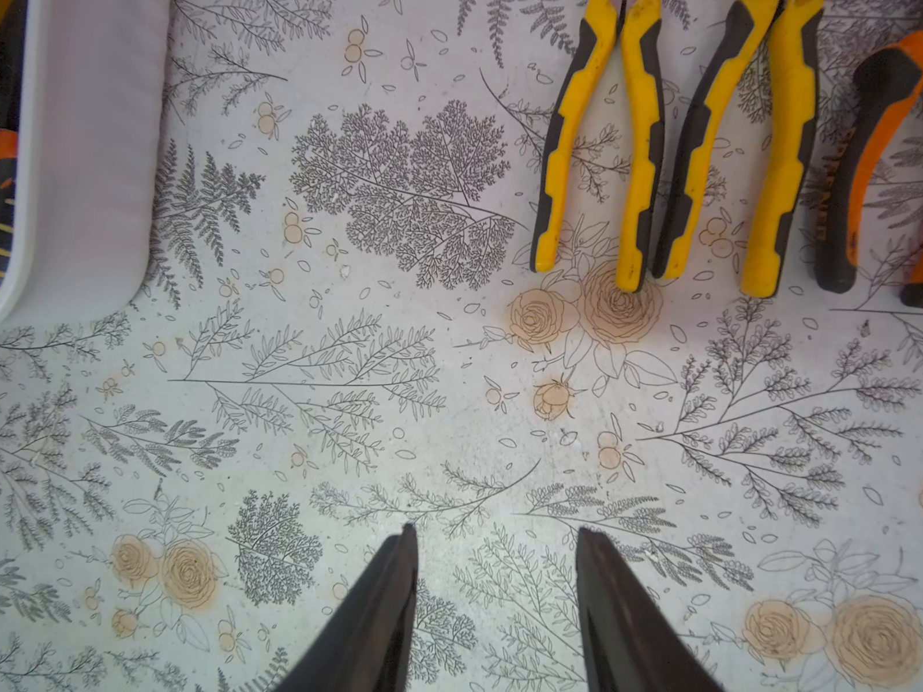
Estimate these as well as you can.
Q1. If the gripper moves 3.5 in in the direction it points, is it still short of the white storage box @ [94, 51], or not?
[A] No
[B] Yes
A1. [B] Yes

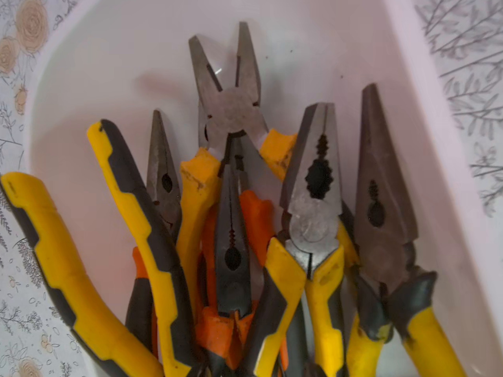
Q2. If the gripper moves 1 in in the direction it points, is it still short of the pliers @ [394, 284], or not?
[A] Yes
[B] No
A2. [B] No

